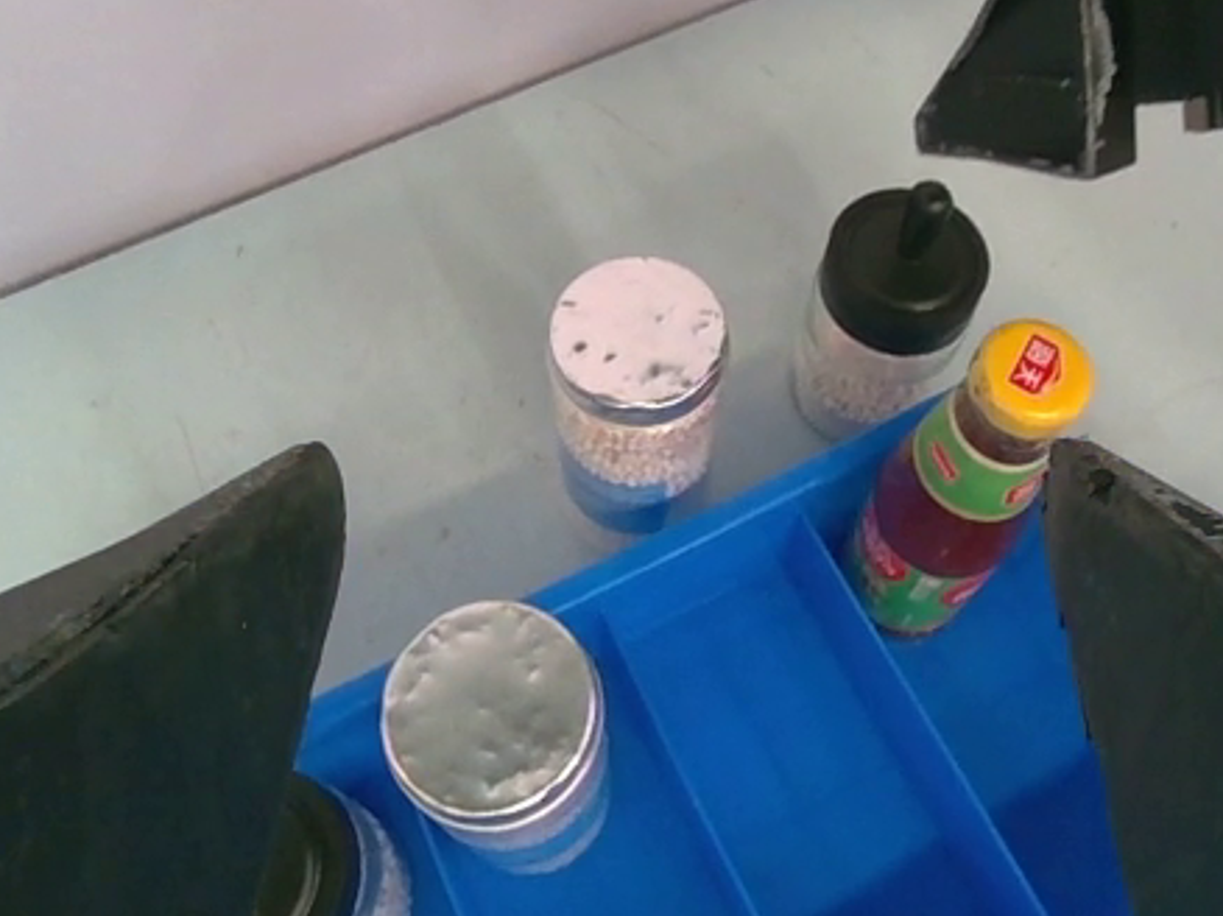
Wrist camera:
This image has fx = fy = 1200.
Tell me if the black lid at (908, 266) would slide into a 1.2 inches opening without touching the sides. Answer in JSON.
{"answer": false}
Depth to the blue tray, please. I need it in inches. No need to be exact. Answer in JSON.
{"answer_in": 18}
